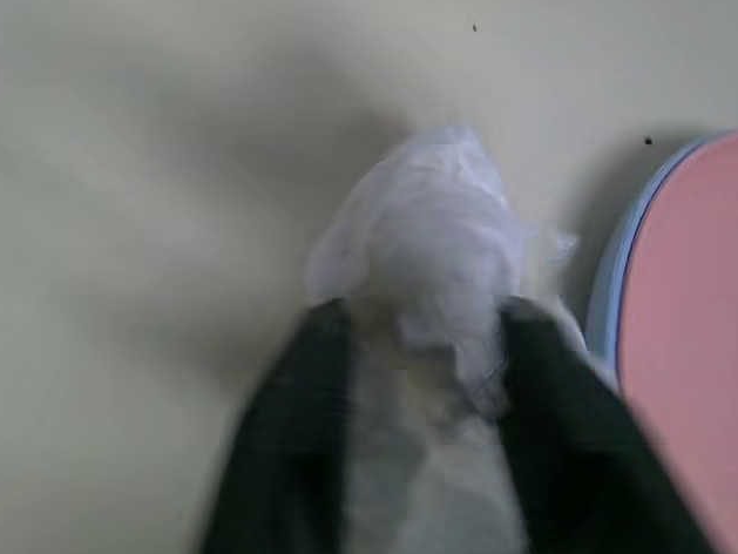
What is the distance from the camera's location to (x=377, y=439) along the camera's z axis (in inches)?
3.61

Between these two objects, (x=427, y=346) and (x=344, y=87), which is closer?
(x=427, y=346)

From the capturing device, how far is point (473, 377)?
0.08 m

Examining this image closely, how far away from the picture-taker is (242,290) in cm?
11.8

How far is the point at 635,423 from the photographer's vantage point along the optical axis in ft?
0.22

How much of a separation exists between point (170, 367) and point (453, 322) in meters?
0.07

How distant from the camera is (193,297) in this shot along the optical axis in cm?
11.4

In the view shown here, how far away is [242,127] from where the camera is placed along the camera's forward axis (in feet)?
0.42

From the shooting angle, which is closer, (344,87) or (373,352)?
(373,352)

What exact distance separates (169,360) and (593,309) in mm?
124

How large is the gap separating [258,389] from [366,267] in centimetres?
3.5

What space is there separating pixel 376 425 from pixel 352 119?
0.09 m

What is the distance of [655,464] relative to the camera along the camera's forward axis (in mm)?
62

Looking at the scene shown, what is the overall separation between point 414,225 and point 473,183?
0.02 metres

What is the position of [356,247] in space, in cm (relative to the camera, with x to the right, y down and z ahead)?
(-0.3, -0.6, 9.9)

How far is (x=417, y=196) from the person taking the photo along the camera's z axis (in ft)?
0.31

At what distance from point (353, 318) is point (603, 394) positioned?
4.5cm

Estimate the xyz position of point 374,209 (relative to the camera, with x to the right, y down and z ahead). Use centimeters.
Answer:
(0.1, -1.4, 9.7)

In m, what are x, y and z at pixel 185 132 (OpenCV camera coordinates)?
(-0.049, -0.039, 0.122)

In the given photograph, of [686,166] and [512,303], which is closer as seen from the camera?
[512,303]

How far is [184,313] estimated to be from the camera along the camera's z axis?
113 mm
